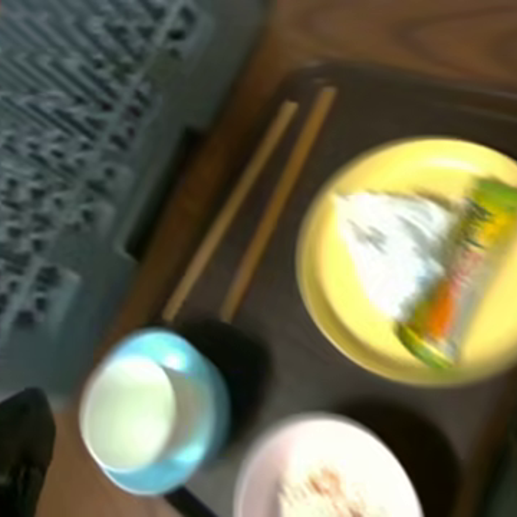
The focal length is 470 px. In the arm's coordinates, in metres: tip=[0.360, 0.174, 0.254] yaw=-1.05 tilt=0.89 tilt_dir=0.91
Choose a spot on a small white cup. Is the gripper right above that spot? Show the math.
Small white cup: pixel (141, 411)
Where the gripper would land: (434, 438)
Offset right in the image ≈ -0.177 m
Offset up in the image ≈ 0.015 m
Image right, in the arm's axes = (cos(yaw), sin(yaw)) = (cos(-1.05), sin(-1.05)) = (0.498, -0.867)
Image up, in the arm's axes = (-sin(yaw), cos(yaw)) = (0.867, 0.498)
Move = offset right × image right + offset up × image up = -0.177 × (0.498, -0.867) + 0.015 × (0.867, 0.498) = (-0.075, 0.161) m
New position = tip + move = (0.360, 0.174) + (-0.075, 0.161) = (0.285, 0.335) m
Distance to move = √((-0.075)² + 0.161²) = 0.178 m
Lined up (within 0.02 m)? 0.178 ≥ 0.02, so no
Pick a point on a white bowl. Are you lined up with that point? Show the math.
White bowl: pixel (316, 440)
Where the gripper would land: (434, 438)
Offset right in the image ≈ -0.077 m
Offset up in the image ≈ -0.002 m
Image right, in the arm's axes = (cos(yaw), sin(yaw)) = (cos(-1.05), sin(-1.05)) = (0.498, -0.867)
Image up, in the arm's axes = (-sin(yaw), cos(yaw)) = (0.867, 0.498)
Move = offset right × image right + offset up × image up = -0.077 × (0.498, -0.867) + (-0.002) × (0.867, 0.498) = (-0.040, 0.066) m
New position = tip + move = (0.360, 0.174) + (-0.040, 0.066) = (0.320, 0.240) m
Distance to move = √((-0.040)² + 0.066²) = 0.077 m
Lined up (within 0.02 m)? 0.077 ≥ 0.02, so no
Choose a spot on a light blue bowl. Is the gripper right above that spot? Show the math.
Light blue bowl: pixel (157, 345)
Where the gripper would land: (434, 438)
Offset right in the image ≈ -0.201 m
Offset up in the image ≈ 0.068 m
Image right, in the arm's axes = (cos(yaw), sin(yaw)) = (cos(-1.05), sin(-1.05)) = (0.498, -0.867)
Image up, in the arm's axes = (-sin(yaw), cos(yaw)) = (0.867, 0.498)
Move = offset right × image right + offset up × image up = -0.201 × (0.498, -0.867) + 0.068 × (0.867, 0.498) = (-0.041, 0.208) m
New position = tip + move = (0.360, 0.174) + (-0.041, 0.208) = (0.319, 0.382) m
Distance to move = √((-0.041)² + 0.208²) = 0.212 m
Lined up (within 0.02 m)? 0.212 ≥ 0.02, so no
